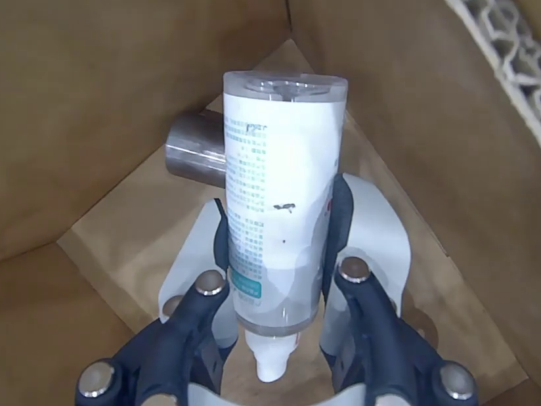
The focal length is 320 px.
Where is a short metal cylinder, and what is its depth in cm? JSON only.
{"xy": [195, 156], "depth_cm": 17.7}
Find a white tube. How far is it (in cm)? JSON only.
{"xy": [280, 169], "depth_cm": 9.3}
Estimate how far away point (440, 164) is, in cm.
11.2
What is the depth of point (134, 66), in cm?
11.0
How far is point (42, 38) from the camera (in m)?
0.073
